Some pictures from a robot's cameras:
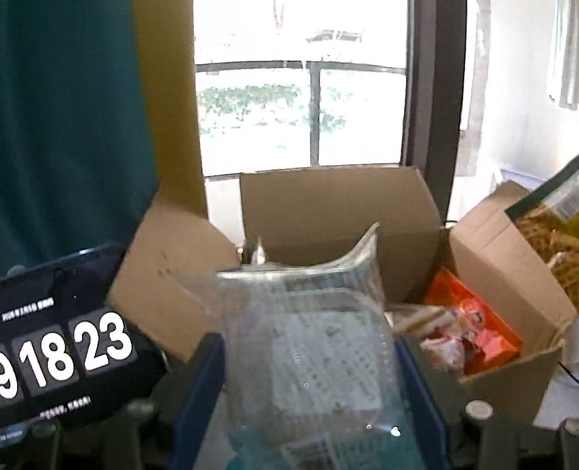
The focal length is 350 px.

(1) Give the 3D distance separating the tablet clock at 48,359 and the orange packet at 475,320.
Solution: ~17.9 in.
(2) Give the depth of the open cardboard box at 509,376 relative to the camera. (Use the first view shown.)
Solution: ~8.5 in.
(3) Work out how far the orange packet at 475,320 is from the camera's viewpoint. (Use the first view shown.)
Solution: ~13.7 in.
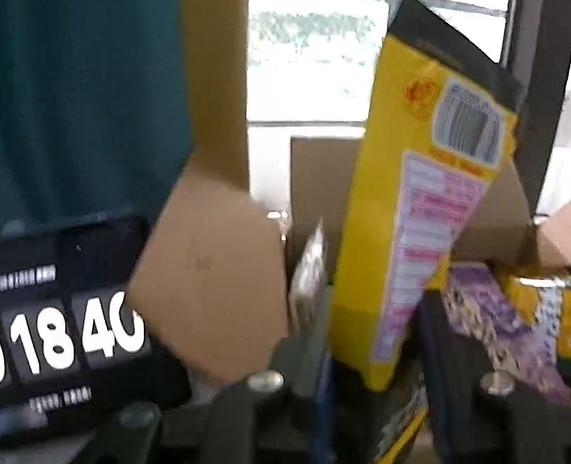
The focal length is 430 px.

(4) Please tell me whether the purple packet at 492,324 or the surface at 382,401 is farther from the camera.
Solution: The purple packet at 492,324.
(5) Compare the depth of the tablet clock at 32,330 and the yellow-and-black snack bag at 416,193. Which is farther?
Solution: The tablet clock.
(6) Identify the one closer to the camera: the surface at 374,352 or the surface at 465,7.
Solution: The surface at 374,352.
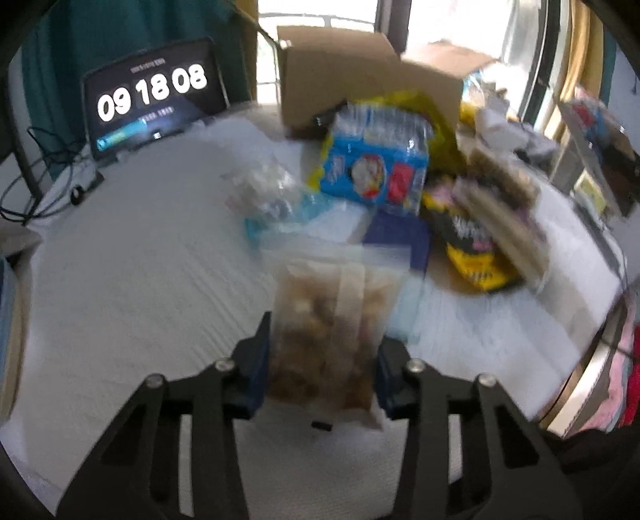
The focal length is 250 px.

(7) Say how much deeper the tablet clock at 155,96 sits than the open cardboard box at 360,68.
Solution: ~1.4 in.
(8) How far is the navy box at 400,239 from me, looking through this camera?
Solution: ~6.8 in.
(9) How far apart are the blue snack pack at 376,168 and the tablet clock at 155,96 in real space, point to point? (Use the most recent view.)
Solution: ~14.3 in.
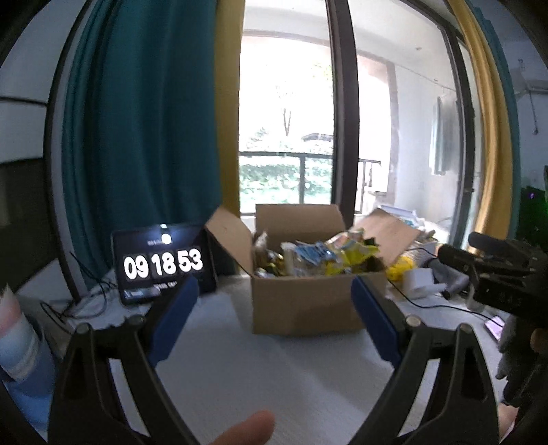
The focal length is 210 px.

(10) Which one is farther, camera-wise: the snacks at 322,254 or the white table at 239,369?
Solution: The snacks.
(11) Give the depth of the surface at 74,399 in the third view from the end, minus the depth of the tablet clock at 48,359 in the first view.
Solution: 2.0 in.
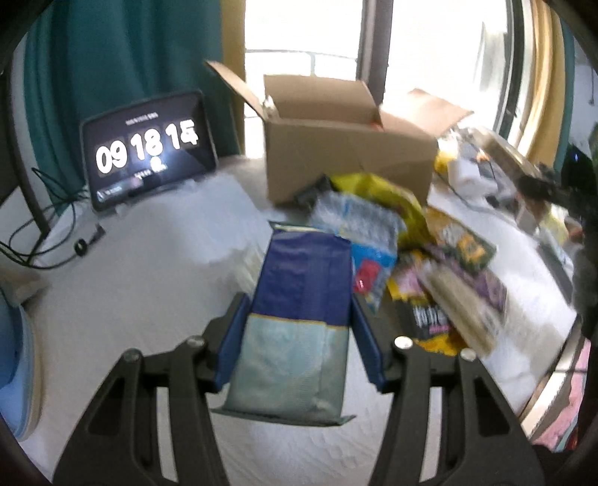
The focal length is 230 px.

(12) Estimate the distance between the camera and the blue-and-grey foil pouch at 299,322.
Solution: ~3.9 in.
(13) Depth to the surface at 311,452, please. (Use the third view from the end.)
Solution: ~3.7 in.
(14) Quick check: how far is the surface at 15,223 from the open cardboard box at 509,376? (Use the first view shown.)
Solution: ~18.1 in.
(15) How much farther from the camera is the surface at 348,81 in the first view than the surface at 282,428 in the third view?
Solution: 68.2 in.
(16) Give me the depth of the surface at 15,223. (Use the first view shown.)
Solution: ~10.5 in.
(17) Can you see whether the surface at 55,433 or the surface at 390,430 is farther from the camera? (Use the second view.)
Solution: The surface at 55,433.
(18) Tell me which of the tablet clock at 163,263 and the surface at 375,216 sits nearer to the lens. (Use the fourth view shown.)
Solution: The tablet clock at 163,263.
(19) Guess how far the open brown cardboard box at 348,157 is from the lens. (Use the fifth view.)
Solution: ~11.0 in.
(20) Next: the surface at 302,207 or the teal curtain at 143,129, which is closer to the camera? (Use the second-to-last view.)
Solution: The teal curtain at 143,129.
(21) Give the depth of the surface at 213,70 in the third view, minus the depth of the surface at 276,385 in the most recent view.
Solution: 8.8 in.
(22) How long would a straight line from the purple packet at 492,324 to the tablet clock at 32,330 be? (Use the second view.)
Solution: ~15.3 in.
